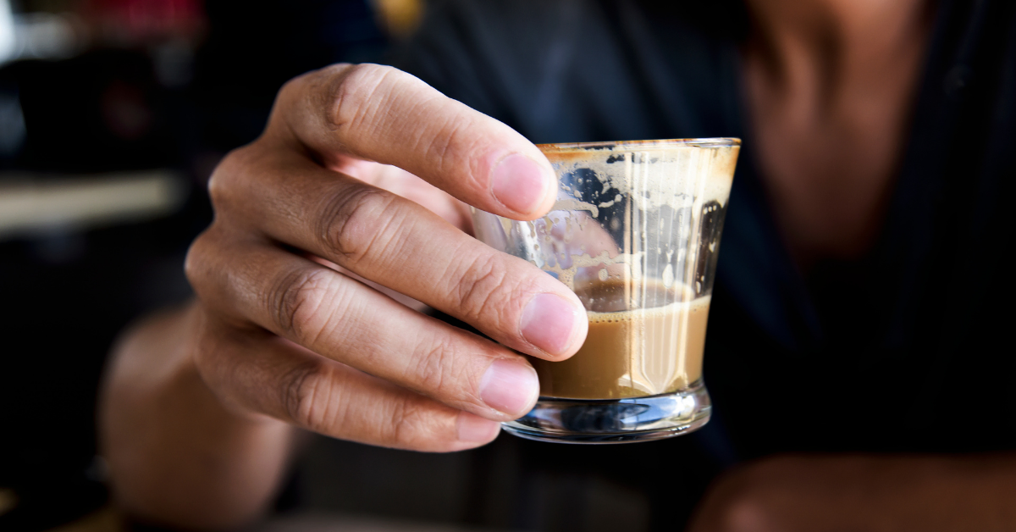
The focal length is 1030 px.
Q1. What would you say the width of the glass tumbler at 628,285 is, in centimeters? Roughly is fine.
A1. Something like 7 cm.

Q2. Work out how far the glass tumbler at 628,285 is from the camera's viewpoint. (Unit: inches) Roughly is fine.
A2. Roughly 9 in from the viewpoint.

